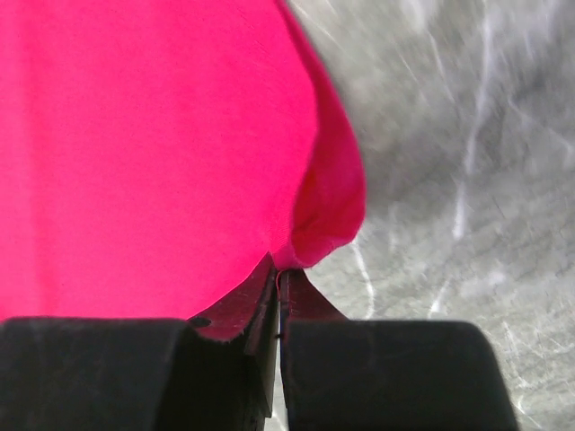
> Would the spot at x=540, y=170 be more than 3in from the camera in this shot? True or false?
True.
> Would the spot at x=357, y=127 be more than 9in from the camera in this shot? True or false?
False.
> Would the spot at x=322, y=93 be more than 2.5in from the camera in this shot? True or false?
True.
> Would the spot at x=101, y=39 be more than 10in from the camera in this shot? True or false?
False.
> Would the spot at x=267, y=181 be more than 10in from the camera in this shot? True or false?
False.
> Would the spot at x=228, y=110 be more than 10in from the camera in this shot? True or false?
False.
